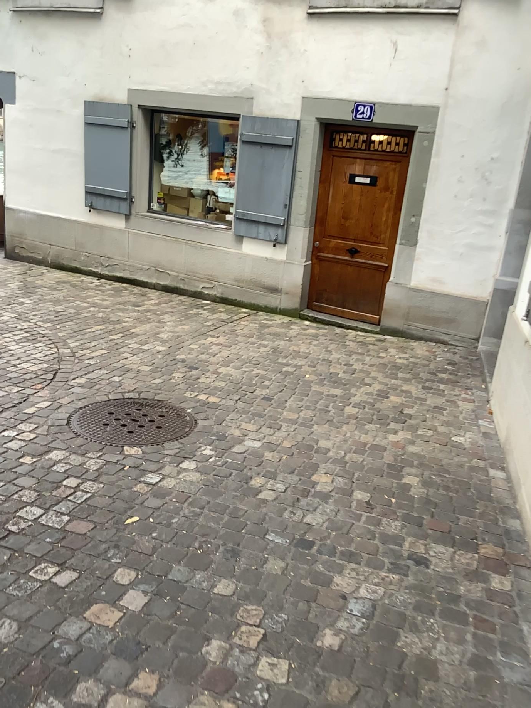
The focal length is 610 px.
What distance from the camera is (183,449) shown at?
131 inches

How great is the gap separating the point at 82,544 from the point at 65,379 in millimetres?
1983

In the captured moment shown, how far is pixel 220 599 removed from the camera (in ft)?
7.03

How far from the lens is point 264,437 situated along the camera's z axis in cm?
358

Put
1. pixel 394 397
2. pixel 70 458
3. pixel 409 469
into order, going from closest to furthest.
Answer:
pixel 70 458
pixel 409 469
pixel 394 397

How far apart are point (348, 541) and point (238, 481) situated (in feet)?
2.24

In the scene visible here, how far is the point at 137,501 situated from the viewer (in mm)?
2748

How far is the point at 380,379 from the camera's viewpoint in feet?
15.7

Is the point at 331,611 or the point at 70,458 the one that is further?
the point at 70,458

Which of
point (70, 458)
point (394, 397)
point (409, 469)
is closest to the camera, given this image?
point (70, 458)

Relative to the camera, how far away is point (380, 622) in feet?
6.86

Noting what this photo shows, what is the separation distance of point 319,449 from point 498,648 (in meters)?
1.58

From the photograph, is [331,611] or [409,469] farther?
[409,469]

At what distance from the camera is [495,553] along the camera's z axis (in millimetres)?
2567

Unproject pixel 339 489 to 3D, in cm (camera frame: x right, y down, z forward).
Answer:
(36, 66, 302)

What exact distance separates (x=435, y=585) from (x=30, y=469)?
189 cm

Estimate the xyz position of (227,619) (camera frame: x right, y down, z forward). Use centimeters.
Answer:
(-13, 87, 204)

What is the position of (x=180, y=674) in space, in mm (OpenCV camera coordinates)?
(-244, 925, 1793)

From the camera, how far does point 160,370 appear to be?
14.9ft

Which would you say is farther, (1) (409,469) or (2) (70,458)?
(1) (409,469)

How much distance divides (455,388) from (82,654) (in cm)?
362

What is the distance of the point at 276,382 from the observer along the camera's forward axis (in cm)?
451

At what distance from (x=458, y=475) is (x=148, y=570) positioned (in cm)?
178
